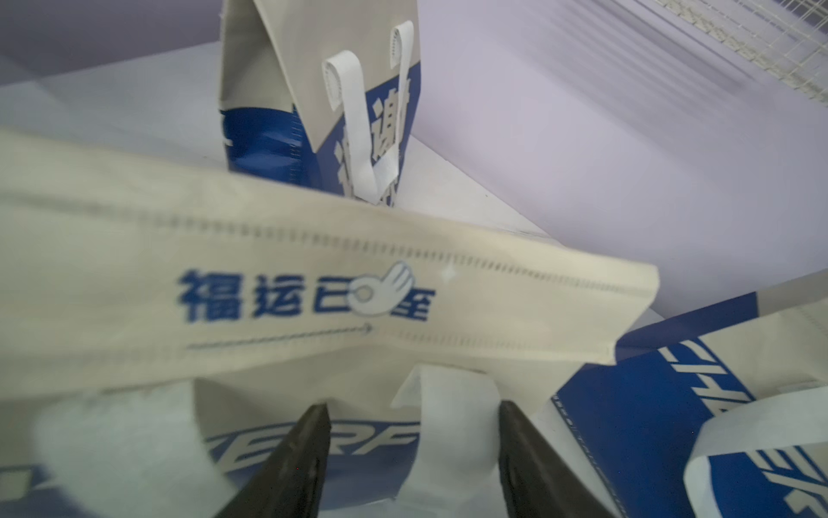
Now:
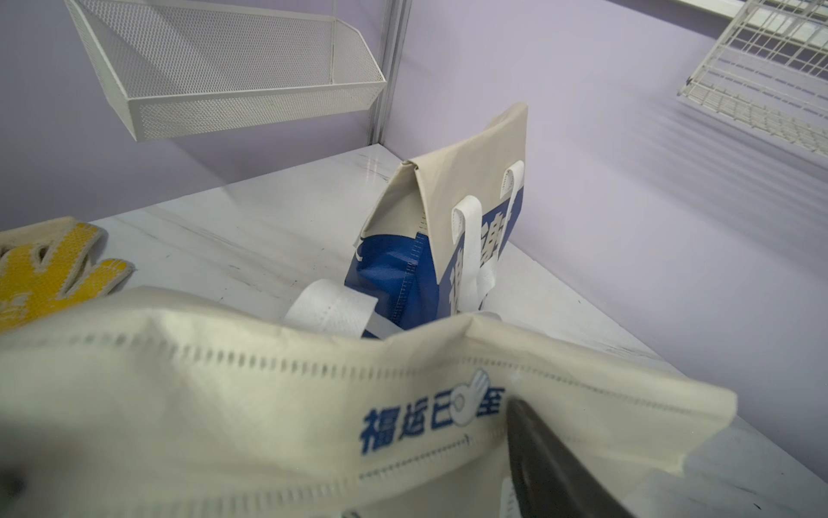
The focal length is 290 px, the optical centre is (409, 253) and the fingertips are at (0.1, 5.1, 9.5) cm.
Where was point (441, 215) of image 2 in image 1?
[305, 66]
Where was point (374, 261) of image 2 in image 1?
[249, 146]
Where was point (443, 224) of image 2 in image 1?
[310, 80]
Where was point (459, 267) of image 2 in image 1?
[347, 145]
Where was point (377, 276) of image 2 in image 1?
[257, 166]
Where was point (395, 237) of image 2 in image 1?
[266, 111]
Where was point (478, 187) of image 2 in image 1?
[358, 44]
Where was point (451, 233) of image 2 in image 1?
[327, 97]
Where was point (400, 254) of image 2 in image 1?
[279, 134]
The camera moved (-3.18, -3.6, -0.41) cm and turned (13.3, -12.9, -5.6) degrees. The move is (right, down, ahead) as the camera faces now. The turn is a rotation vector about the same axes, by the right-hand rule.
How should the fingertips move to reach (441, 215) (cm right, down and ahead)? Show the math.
Match in image 1: (305, 66)
Lens distortion: small, but non-square pixels can throw off triangulation
Estimated depth ≈ 19.1 cm
Right of the camera ≈ 2.1 cm
Down from the camera ≈ -2.3 cm
From the fingertips = (right, down, depth) − fingertips = (2.1, -2.3, 19.1) − (0.1, 5.1, 9.5) = (2.0, -7.4, 9.6) cm
Between the fingers? no
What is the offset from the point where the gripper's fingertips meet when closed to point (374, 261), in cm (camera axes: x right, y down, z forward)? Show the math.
Match in image 1: (249, 146)
Lens distortion: small, but non-square pixels can throw off triangulation
Estimated depth ≈ 25.9 cm
Right of the camera = (x − centre x) × depth / focal length = (374 − 409) × 25.9 / 290 = -3.1 cm
Down from the camera = (y − centre y) × depth / focal length = (261 − 253) × 25.9 / 290 = 0.7 cm
From the fingertips = (right, down, depth) − fingertips = (-3.1, 0.7, 25.9) − (0.1, 5.1, 9.5) = (-3.2, -4.4, 16.4) cm
Between the fingers? no
